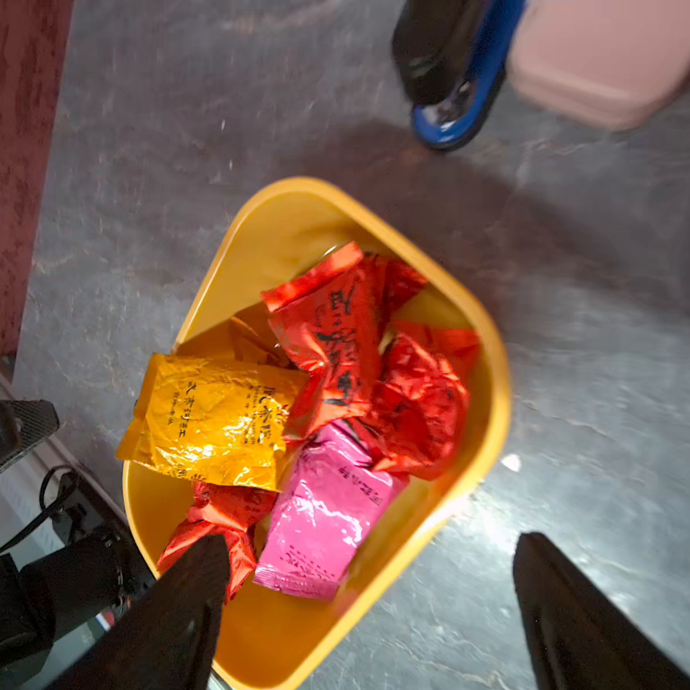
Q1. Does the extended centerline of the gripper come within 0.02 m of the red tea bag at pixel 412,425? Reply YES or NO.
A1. NO

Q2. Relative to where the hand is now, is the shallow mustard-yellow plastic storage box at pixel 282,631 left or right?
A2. I'm going with left.

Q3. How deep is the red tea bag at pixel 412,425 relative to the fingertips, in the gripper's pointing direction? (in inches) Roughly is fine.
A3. Something like 3 in.

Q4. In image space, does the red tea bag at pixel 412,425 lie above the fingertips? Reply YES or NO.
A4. YES.

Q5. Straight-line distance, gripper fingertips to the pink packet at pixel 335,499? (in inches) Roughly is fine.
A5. Around 4 in, I'd say.

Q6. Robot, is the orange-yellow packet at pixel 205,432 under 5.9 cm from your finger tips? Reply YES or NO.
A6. NO

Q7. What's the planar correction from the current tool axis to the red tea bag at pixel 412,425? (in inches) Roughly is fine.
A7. The in-plane displacement from the gripper axis to the red tea bag at pixel 412,425 amounts to 1 in right and 1 in down.

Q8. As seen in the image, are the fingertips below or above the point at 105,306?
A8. The fingertips appear below the point at 105,306 in the image.

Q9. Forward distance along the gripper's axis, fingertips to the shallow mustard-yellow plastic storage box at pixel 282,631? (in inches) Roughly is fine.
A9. 3 in in the pointing direction.

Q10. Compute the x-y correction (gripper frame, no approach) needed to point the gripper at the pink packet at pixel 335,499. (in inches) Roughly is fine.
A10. In gripper coordinates, pointing the fingers straight at the pink packet at pixel 335,499 calls for a shift of 1 in left and 3 in down.

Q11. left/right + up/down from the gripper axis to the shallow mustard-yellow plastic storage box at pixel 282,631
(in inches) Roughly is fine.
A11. Move the gripper 2 in left and 6 in down.

